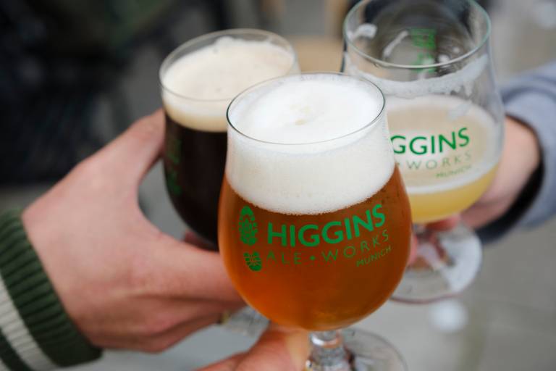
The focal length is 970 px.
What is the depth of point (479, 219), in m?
0.639
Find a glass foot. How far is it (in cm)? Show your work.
Location: (441, 266)
Edge pixels: (397, 301), (476, 235)
Apparent size = sqrt((476 - 397)^2 + (301 - 235)^2) = 103 px
Actual size: about 6.2 cm
Depth = focal length * actual size / apparent size = 970 * 6.2 / 103 = 58.4 cm
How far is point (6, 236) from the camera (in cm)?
51.3
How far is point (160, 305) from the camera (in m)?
0.510
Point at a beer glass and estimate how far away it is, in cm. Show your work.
Location: (316, 212)
Edge pixels: (295, 75), (340, 369)
Apparent size = sqrt((340 - 295)^2 + (369 - 75)^2) = 297 px
Actual size: about 12.6 cm
Depth = focal length * actual size / apparent size = 970 * 12.6 / 297 = 41.2 cm
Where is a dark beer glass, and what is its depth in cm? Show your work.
Location: (205, 114)
Edge pixels: (179, 214), (237, 29)
Apparent size = sqrt((237 - 179)^2 + (214 - 29)^2) = 194 px
Actual size: about 10.3 cm
Depth = focal length * actual size / apparent size = 970 * 10.3 / 194 = 51.5 cm
